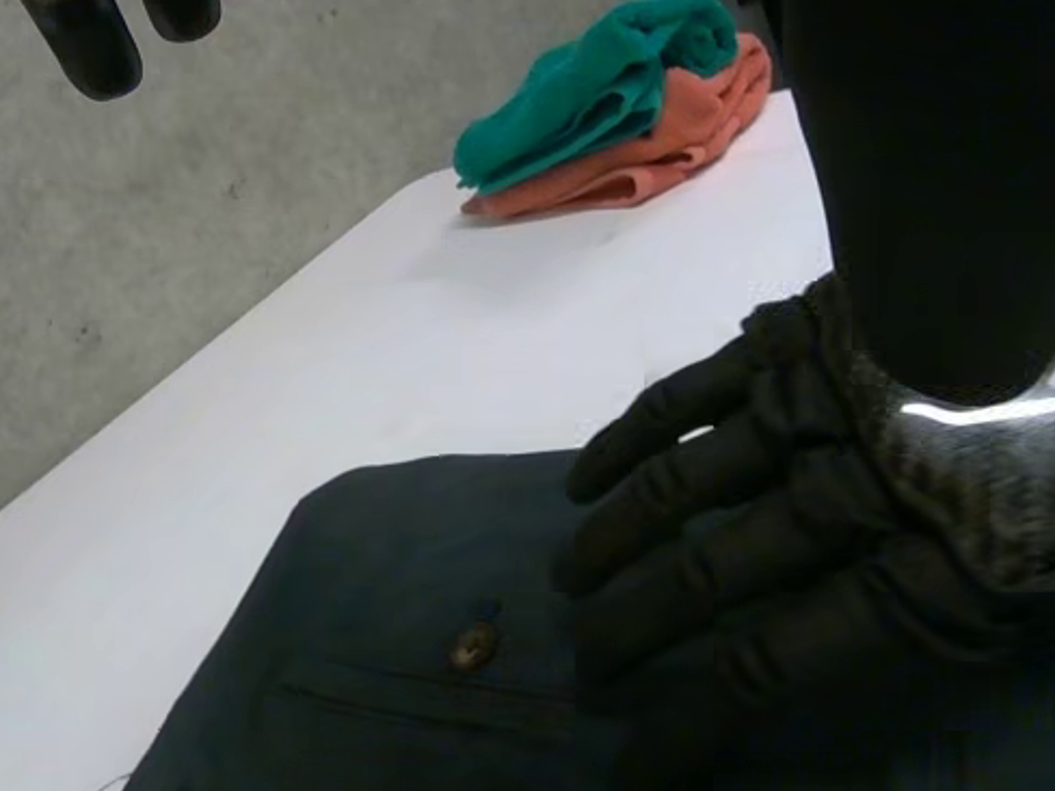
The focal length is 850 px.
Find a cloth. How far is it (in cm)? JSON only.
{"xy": [589, 96], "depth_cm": 59.3}
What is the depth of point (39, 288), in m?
0.696
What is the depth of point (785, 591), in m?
0.187
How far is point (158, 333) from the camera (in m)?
0.770
